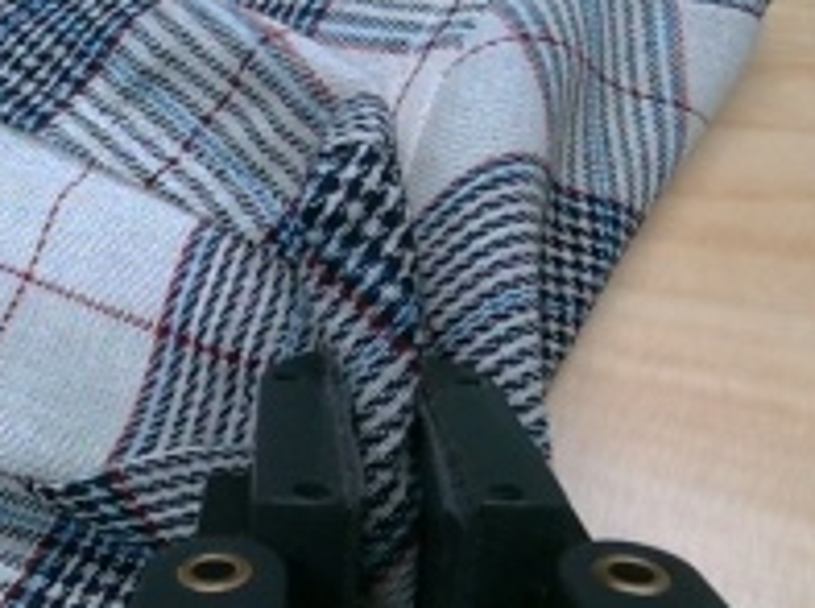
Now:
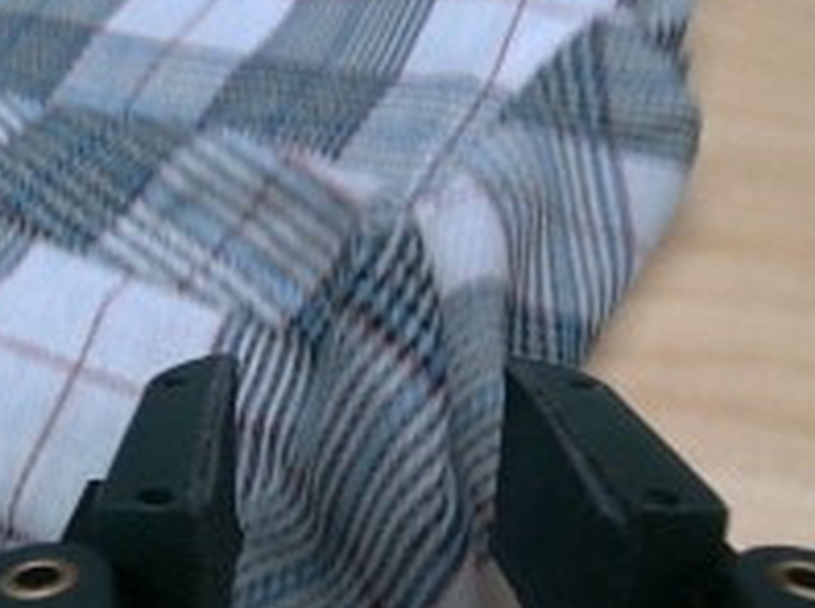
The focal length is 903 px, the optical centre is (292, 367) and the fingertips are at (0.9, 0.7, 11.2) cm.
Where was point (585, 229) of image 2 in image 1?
[630, 89]
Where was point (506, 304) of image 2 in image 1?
[544, 171]
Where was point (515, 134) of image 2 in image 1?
out of view
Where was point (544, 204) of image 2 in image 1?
[584, 57]
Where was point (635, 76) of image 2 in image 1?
out of view
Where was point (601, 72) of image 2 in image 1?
out of view
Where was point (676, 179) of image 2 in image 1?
[742, 33]
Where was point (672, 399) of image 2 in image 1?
[750, 240]
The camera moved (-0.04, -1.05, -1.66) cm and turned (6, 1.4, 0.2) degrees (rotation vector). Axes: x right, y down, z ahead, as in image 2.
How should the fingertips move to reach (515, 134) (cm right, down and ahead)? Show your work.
In image 1: out of view, so can't triangulate
Depth by eye ≈ 16.6 cm
Right of the camera = (x - centre x) * depth / focal length = (515 - 292) * 16.6 / 903 = 4.1 cm
Down from the camera = (y - centre y) * depth / focal length = (134 - 367) * 16.6 / 903 = -4.3 cm
From the fingertips = (right, down, depth) - fingertips = (4.1, -4.3, 16.6) - (0.9, 0.7, 11.2) = (3.2, -5.0, 5.4) cm
Between the fingers? no
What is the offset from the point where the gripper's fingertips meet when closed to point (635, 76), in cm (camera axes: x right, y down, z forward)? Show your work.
In image 1: out of view, so can't triangulate
Depth by eye ≈ 18.0 cm
Right of the camera = (x - centre x) * depth / focal length = (635 - 292) * 18.0 / 903 = 6.8 cm
Down from the camera = (y - centre y) * depth / focal length = (76 - 367) * 18.0 / 903 = -5.8 cm
From the fingertips = (right, down, depth) - fingertips = (6.8, -5.8, 18.0) - (0.9, 0.7, 11.2) = (5.9, -6.5, 6.8) cm
Between the fingers? no
